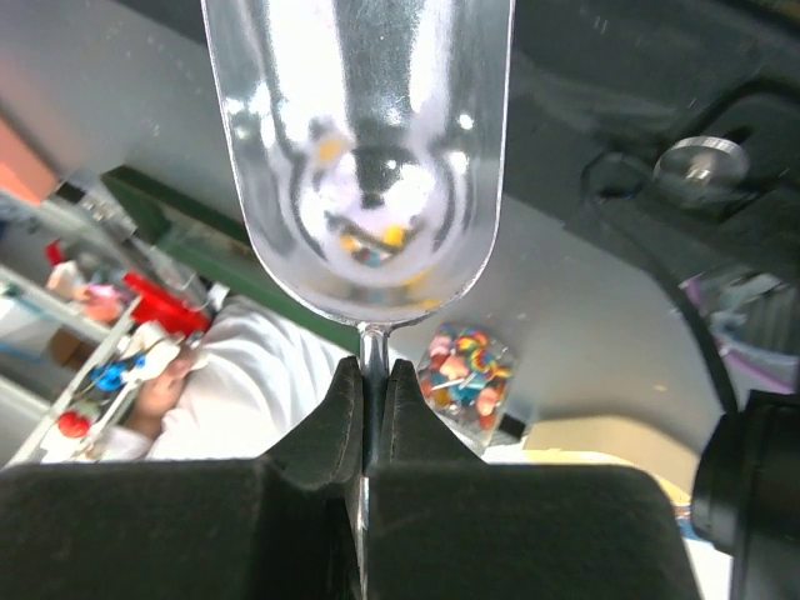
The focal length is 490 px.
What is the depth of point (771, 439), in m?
0.133
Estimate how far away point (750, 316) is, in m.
0.248
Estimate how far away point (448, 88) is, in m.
0.100
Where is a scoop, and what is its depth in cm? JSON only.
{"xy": [363, 106], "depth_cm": 9.9}
